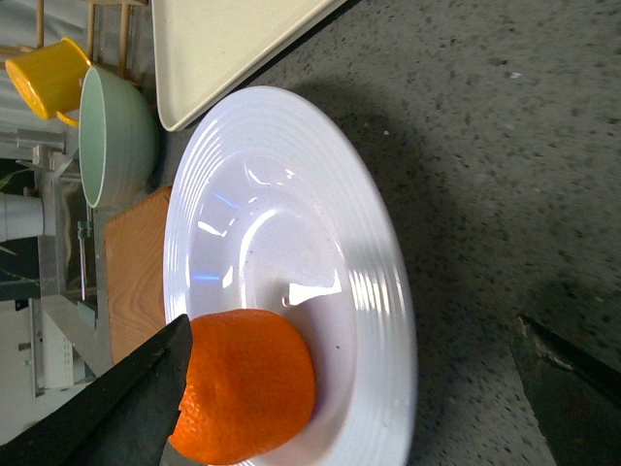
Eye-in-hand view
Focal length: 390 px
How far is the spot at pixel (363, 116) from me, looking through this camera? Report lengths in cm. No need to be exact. 17
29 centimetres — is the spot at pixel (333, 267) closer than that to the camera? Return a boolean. true
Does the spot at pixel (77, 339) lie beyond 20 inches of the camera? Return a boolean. true
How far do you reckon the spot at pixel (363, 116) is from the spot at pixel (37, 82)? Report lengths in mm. 411
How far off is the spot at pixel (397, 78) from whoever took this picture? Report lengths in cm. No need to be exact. 15
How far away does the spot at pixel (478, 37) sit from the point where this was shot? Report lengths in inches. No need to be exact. 5
